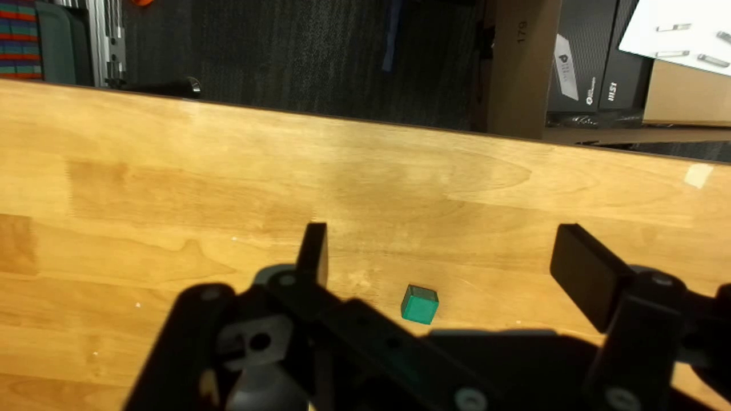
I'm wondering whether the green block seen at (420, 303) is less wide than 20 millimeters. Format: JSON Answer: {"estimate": false}
